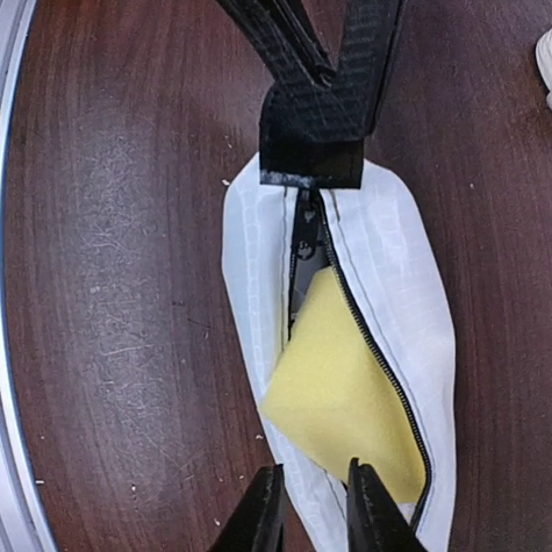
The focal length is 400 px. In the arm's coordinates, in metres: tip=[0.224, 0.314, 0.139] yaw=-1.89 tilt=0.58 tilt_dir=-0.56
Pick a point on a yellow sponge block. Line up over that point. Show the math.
Yellow sponge block: at (331, 400)
Where the gripper would land: (304, 453)
Gap right in the picture ≈ 0.007 m
Gap up in the picture ≈ 0.019 m
Picture right, in the arm's axes = (cos(yaw), sin(yaw)) = (cos(-1.89), sin(-1.89)) = (-0.314, -0.949)
Picture up, in the arm's axes = (-sin(yaw), cos(yaw)) = (0.949, -0.314)
Move = gap right × picture right + gap up × picture up = 0.007 × (-0.314, -0.949) + 0.019 × (0.949, -0.314) = (0.016, -0.013) m
Target = tip + move = (0.224, 0.314) + (0.016, -0.013) = (0.240, 0.301) m
Distance to move = √(0.016² + (-0.013)²) = 0.021 m
Lined up before moving (within 0.02 m)? 0.021 ≥ 0.02, so no
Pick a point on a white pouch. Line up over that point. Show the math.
White pouch: at (378, 244)
Where the gripper would land: (304, 453)
Gap right in the picture ≈ 0.024 m
Gap up in the picture ≈ 0.067 m
Picture right, in the arm's axes = (cos(yaw), sin(yaw)) = (cos(-1.89), sin(-1.89)) = (-0.314, -0.949)
Picture up, in the arm's axes = (-sin(yaw), cos(yaw)) = (0.949, -0.314)
Move = gap right × picture right + gap up × picture up = 0.024 × (-0.314, -0.949) + 0.067 × (0.949, -0.314) = (0.056, -0.044) m
Target = tip + move = (0.224, 0.314) + (0.056, -0.044) = (0.280, 0.270) m
Distance to move = √(0.056² + (-0.044)²) = 0.071 m
Lined up before moving (within 0.02 m)? 0.071 ≥ 0.02, so no
